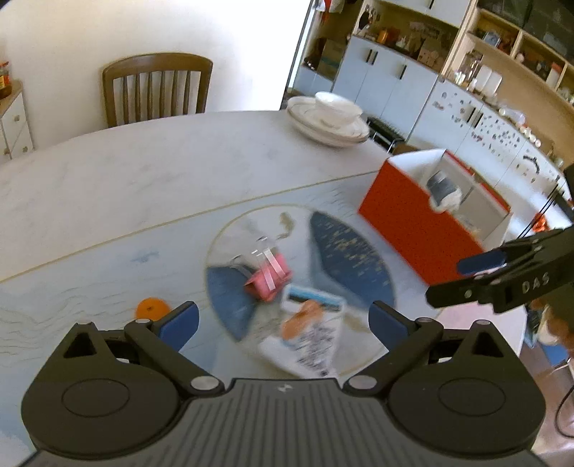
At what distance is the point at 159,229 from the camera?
0.315 metres

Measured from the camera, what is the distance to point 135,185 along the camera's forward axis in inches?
13.85

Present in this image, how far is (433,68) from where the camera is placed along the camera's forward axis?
1623mm

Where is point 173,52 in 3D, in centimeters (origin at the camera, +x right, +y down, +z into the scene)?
(-43.6, -73.9, 80.1)

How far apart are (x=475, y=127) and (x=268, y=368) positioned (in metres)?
2.101

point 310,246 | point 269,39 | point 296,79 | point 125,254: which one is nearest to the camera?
point 125,254

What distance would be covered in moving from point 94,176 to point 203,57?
2.682ft

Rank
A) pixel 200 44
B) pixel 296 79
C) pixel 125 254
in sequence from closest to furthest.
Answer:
pixel 125 254 < pixel 200 44 < pixel 296 79

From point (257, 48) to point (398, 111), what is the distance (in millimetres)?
1455

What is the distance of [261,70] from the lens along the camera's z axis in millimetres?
1150

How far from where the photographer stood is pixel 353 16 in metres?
1.966

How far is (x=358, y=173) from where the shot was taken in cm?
52.5

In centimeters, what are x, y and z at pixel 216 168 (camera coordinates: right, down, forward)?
(-11.1, -11.8, 42.0)

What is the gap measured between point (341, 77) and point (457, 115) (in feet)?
4.092

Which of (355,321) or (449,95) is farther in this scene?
(449,95)

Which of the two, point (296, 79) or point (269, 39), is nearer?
point (269, 39)

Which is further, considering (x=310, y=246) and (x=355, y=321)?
(x=310, y=246)

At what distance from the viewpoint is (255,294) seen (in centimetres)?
29.1

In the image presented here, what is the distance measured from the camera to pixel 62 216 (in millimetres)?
281

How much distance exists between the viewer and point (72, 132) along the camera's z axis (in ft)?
2.643

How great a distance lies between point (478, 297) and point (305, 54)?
3.276 meters

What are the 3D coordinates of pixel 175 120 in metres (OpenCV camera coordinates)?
(-0.232, -0.254, 0.496)

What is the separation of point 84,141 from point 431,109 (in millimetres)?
2204
